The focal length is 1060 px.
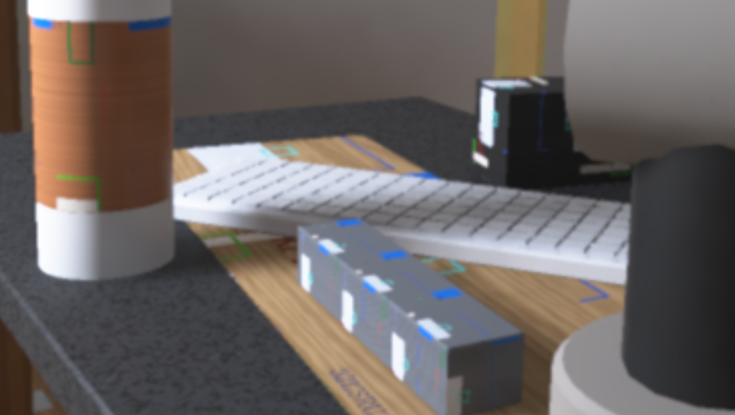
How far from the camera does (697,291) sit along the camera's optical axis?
1.314 feet

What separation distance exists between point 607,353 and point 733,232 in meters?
0.097

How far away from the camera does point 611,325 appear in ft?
1.609

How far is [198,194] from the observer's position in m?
0.764

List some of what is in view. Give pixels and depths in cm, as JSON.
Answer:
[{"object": "bottle", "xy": [101, 47], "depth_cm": 61.9}, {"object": "keyboard", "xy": [417, 216], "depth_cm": 71.4}, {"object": "box", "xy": [413, 319], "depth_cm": 50.3}]

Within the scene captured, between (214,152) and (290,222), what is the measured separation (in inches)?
9.77

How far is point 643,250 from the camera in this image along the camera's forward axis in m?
0.420

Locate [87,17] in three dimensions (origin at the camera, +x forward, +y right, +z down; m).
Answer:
(0.614, -0.152, -0.106)

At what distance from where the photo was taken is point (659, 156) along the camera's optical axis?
15.82 inches

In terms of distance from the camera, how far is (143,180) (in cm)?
65.2

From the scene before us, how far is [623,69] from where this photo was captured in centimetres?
38.1

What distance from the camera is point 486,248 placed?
0.666 meters

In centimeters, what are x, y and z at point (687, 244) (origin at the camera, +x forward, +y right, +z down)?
(39.9, 12.3, 1.6)
